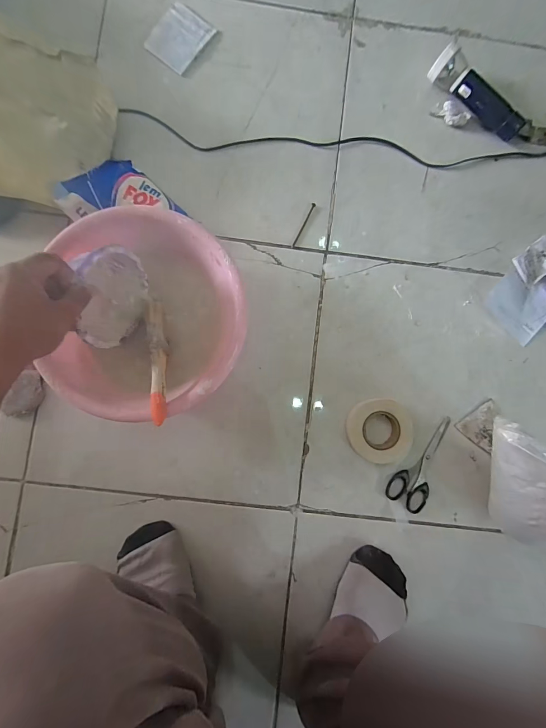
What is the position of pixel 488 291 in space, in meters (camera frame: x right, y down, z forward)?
(0.343, -0.117, 0.524)

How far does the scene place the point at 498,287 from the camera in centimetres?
52.6

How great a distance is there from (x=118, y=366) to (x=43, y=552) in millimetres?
289

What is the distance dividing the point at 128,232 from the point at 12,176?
15.5cm

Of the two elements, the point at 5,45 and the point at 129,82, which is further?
the point at 129,82

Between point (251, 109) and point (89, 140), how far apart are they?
250 millimetres

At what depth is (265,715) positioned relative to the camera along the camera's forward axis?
1.533 ft

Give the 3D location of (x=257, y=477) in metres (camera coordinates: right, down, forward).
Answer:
(-0.024, 0.174, 0.501)

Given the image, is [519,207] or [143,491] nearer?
[143,491]

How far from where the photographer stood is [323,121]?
1.751ft

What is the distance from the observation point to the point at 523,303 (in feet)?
1.75

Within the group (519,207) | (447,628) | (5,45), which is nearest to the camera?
(5,45)

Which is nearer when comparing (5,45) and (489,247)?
(5,45)

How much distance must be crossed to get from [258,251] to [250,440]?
0.969 ft

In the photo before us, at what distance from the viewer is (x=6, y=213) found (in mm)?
505

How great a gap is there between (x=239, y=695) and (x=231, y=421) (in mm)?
386

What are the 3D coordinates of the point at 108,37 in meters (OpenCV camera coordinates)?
(-0.259, -0.513, 0.516)

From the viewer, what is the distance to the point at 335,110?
0.54m

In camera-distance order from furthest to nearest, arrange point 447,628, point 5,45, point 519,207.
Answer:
point 519,207 > point 447,628 > point 5,45

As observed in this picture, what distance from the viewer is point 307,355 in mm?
515

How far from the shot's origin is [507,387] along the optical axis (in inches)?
20.81

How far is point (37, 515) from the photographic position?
48.1 cm

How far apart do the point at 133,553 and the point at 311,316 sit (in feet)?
1.42
